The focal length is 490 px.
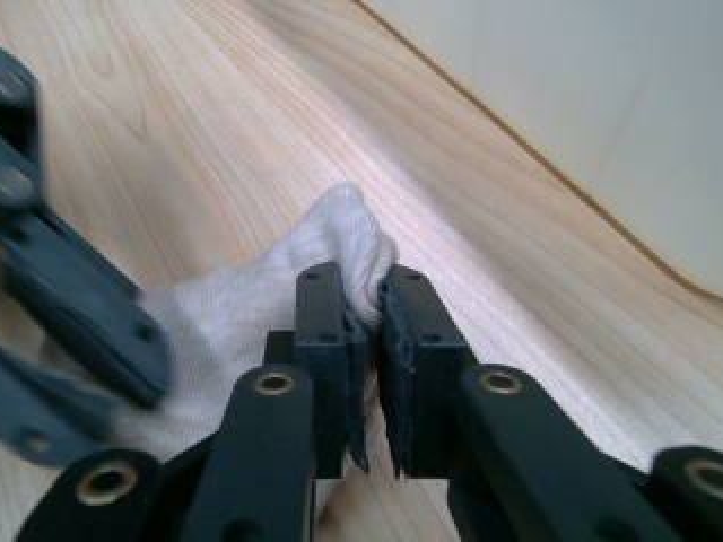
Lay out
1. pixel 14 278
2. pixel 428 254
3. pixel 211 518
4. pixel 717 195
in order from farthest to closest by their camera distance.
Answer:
pixel 428 254, pixel 717 195, pixel 14 278, pixel 211 518

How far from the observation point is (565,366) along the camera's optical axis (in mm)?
130

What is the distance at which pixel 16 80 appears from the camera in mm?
89

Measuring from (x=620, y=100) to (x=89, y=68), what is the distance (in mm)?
209

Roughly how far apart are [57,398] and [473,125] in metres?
0.154

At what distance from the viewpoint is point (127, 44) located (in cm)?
21.8

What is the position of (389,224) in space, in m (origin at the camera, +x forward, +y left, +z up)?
(0.157, -0.009, 0.015)

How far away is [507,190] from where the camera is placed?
16.2 cm

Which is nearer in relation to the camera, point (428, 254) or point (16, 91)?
point (16, 91)

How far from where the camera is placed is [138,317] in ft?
0.282

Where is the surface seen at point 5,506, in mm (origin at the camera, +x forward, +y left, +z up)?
(113, 88, -58)

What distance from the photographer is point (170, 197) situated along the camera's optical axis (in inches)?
6.52

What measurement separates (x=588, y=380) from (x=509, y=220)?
0.053 meters

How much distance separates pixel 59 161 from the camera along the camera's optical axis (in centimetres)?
17.8

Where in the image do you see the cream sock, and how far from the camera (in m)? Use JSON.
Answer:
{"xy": [233, 315], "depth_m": 0.093}

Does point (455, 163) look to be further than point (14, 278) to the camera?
Yes

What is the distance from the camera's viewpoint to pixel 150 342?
8.6 cm

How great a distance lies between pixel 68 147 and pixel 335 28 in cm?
12.3
